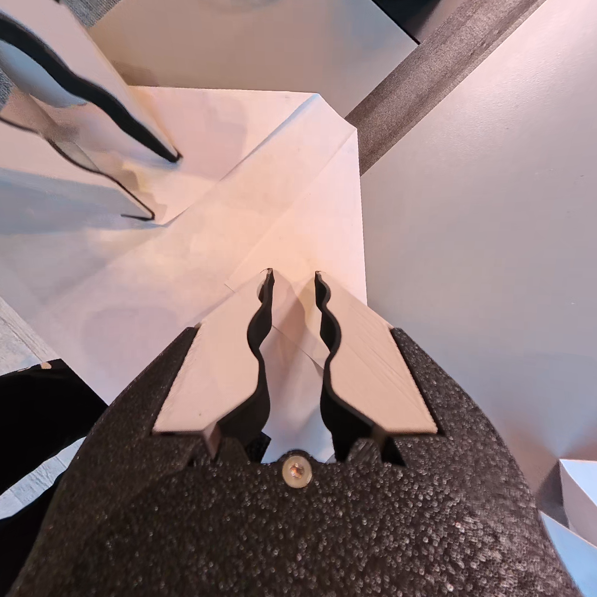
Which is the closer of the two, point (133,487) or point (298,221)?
point (133,487)
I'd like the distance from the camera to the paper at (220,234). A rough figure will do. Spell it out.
one hundred fifty-six millimetres
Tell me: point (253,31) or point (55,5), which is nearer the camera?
point (55,5)
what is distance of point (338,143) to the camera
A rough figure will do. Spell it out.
one hundred sixty millimetres
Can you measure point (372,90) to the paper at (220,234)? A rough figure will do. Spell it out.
one hundred twenty-seven millimetres
